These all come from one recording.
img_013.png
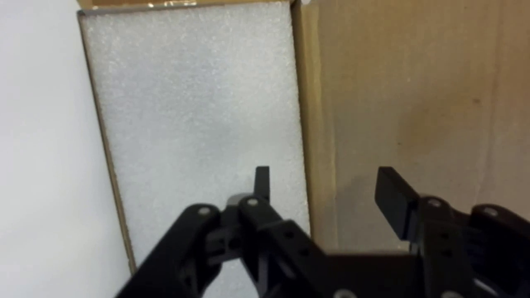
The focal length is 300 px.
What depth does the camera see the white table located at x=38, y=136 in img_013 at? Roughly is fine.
approx. 20 centimetres
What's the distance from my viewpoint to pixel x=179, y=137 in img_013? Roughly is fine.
approx. 19 centimetres
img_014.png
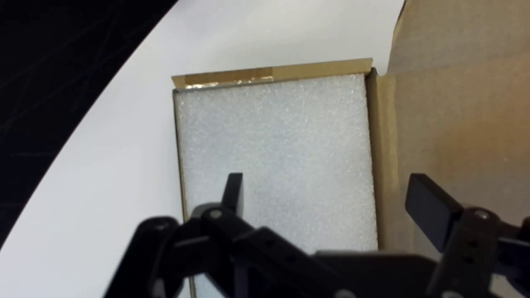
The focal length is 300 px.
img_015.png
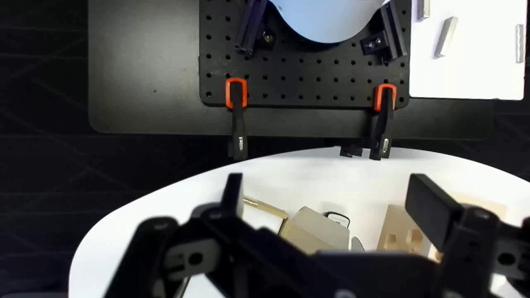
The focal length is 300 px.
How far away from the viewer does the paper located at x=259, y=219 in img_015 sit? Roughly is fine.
approx. 59 centimetres
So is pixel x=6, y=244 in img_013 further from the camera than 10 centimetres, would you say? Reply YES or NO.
YES
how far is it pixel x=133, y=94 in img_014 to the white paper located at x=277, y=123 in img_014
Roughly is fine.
approx. 11 centimetres
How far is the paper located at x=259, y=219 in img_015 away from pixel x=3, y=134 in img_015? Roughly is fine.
approx. 118 centimetres
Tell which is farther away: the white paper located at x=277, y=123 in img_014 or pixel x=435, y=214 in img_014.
the white paper located at x=277, y=123 in img_014
